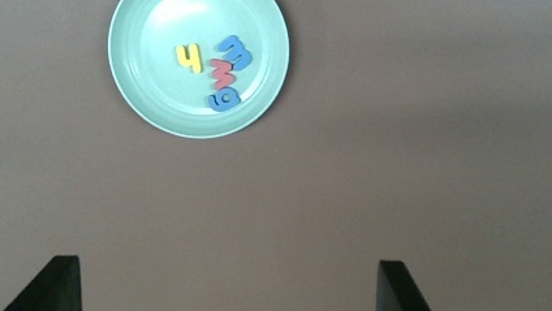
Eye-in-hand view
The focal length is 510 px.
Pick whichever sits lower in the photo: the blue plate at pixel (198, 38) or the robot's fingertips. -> the robot's fingertips
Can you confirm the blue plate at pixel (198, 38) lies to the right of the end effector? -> no
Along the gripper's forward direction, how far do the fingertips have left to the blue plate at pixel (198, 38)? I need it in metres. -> 0.42 metres
